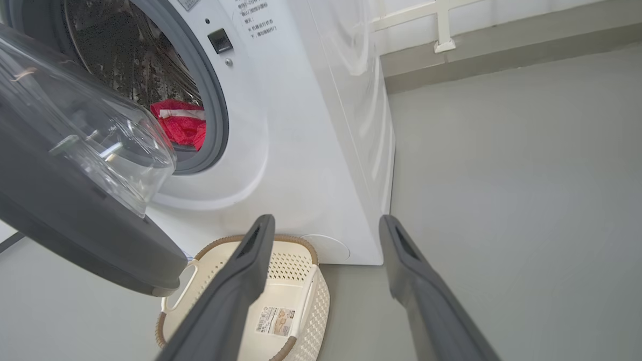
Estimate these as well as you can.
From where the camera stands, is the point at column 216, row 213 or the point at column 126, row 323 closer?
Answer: point at column 216, row 213
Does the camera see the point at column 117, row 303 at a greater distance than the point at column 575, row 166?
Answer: Yes
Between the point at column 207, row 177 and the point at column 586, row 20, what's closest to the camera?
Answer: point at column 207, row 177
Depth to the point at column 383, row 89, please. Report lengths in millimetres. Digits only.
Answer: 651
